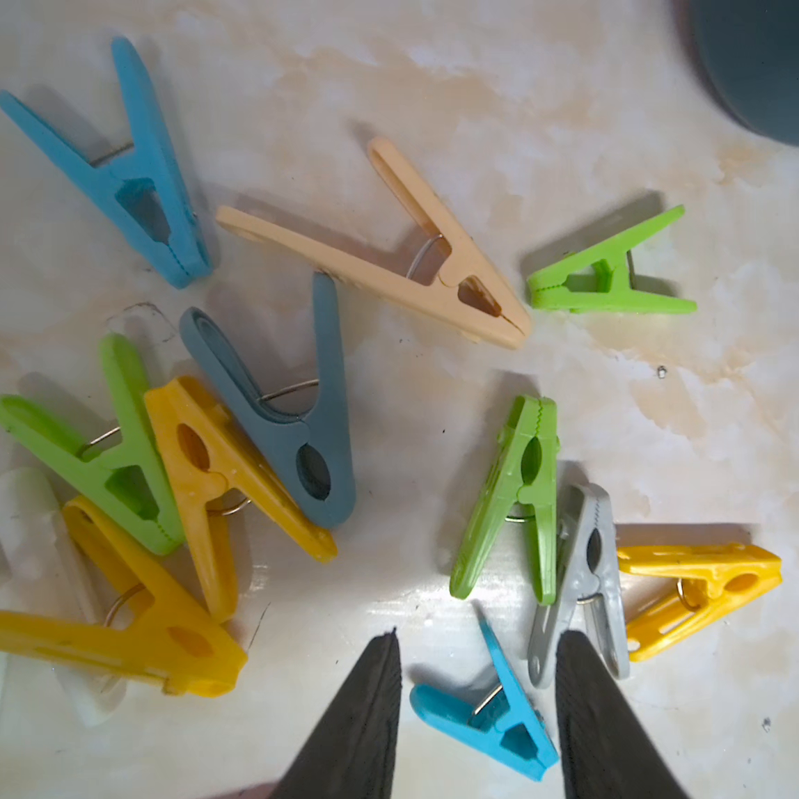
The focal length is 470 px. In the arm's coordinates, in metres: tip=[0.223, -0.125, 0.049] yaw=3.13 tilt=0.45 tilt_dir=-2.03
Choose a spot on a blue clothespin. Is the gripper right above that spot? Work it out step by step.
Blue clothespin: at (490, 720)
Where the gripper would land: (440, 581)
Gap right in the picture: about 0.013 m
Gap up in the picture: about -0.037 m
Picture right, in the arm's axes = (cos(yaw), sin(yaw)) = (cos(3.13), sin(3.13)) = (-1.000, 0.012)
Picture up, in the arm's axes = (-sin(yaw), cos(yaw)) = (-0.012, -1.000)
Move = gap right * picture right + gap up * picture up = 0.013 * (-1.000, 0.012) + (-0.037) * (-0.012, -1.000) = (-0.013, 0.037) m
Target = tip + move = (0.223, -0.125) + (-0.013, 0.037) = (0.210, -0.088) m
Distance to move = sqrt((-0.013)^2 + 0.037^2) = 0.039 m
Lined up (within 0.02 m)? 0.039 >= 0.02, so no
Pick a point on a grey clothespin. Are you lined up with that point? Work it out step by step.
Grey clothespin: at (577, 578)
Where the gripper would land: (440, 581)
Gap right in the picture: about 0.037 m
Gap up in the picture: about 0.002 m
Picture right, in the arm's axes = (cos(yaw), sin(yaw)) = (cos(3.13), sin(3.13)) = (-1.000, 0.012)
Picture up, in the arm's axes = (-sin(yaw), cos(yaw)) = (-0.012, -1.000)
Move = gap right * picture right + gap up * picture up = 0.037 * (-1.000, 0.012) + 0.002 * (-0.012, -1.000) = (-0.037, -0.002) m
Target = tip + move = (0.223, -0.125) + (-0.037, -0.002) = (0.186, -0.127) m
Distance to move = sqrt((-0.037)^2 + (-0.002)^2) = 0.037 m
Lined up (within 0.02 m)? 0.037 >= 0.02, so no
